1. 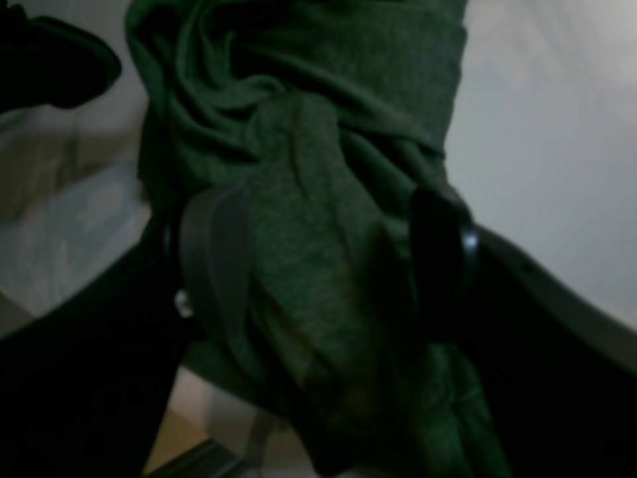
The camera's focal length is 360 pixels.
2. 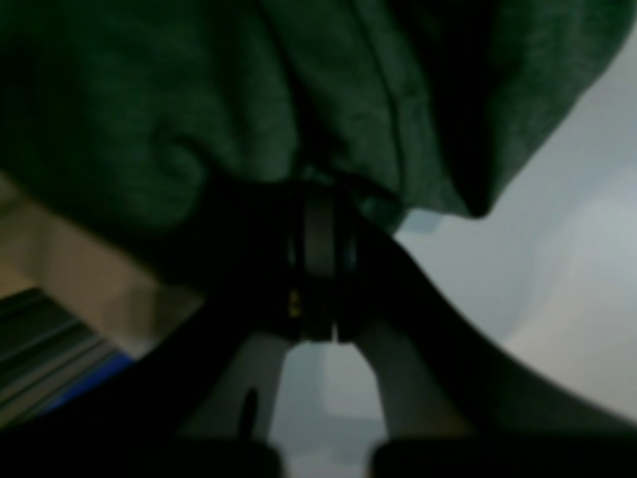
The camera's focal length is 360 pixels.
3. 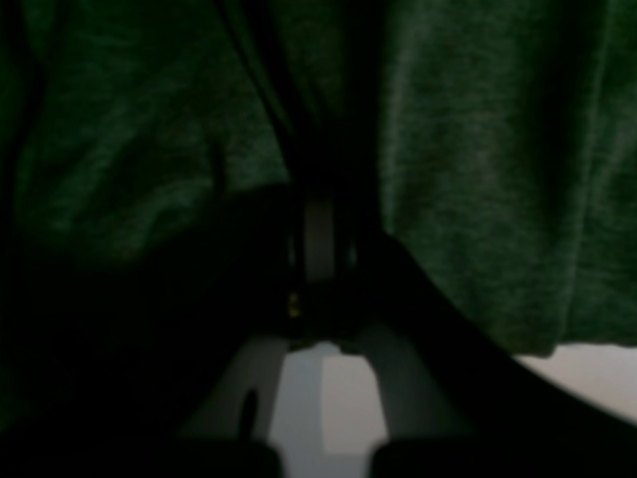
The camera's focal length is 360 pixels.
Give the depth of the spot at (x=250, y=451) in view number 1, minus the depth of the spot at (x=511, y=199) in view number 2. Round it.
9 centimetres.
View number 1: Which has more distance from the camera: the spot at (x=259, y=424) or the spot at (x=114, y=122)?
The spot at (x=114, y=122).
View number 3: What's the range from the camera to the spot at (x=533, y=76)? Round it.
10 centimetres.
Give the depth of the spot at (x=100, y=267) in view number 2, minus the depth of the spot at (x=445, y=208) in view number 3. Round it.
5 centimetres.
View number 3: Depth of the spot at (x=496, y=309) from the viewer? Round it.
10 centimetres.
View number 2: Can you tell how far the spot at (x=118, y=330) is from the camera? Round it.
15 centimetres.
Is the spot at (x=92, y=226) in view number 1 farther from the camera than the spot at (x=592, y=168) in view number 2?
Yes.
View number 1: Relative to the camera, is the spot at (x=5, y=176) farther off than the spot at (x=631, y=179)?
Yes.
